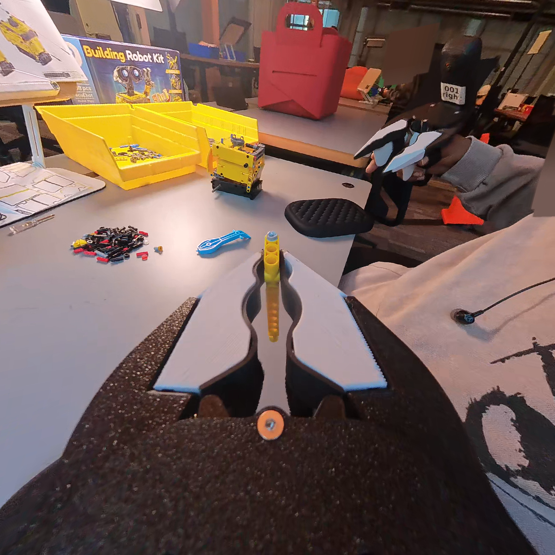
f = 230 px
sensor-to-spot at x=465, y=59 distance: 300 mm
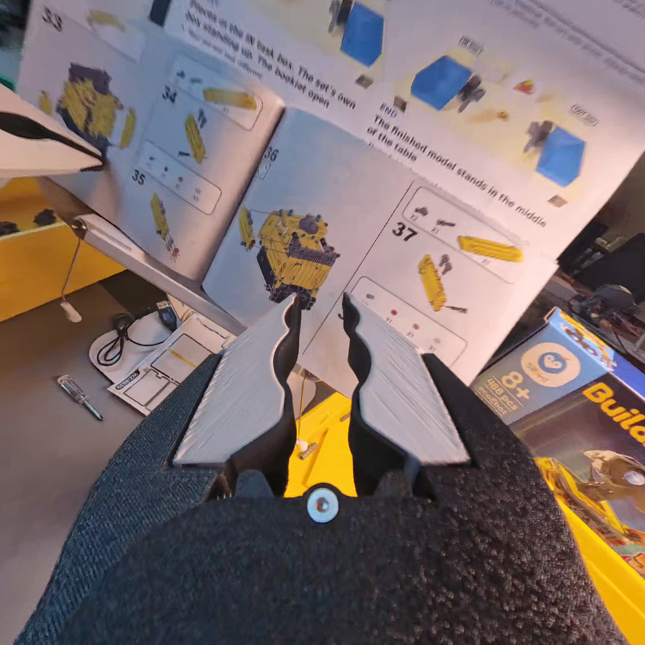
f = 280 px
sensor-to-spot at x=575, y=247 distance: 2600 mm
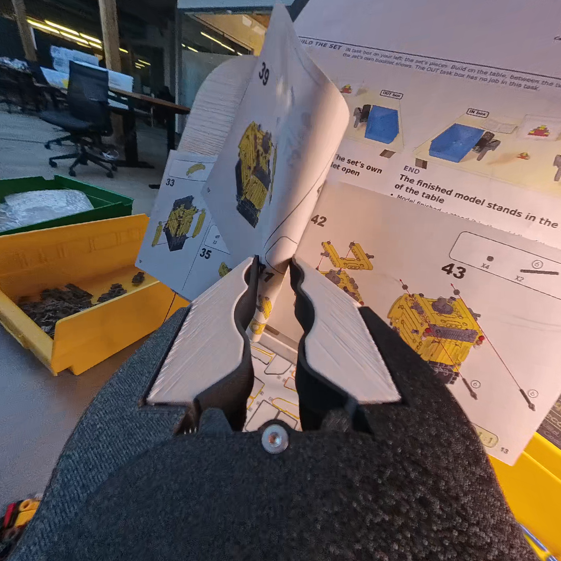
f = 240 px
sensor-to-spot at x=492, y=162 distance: 164 mm
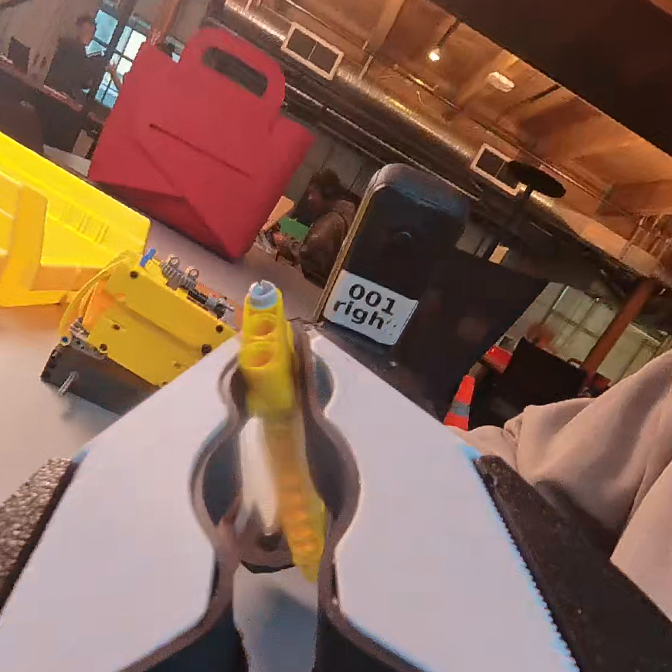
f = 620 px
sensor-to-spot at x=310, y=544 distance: 144 mm
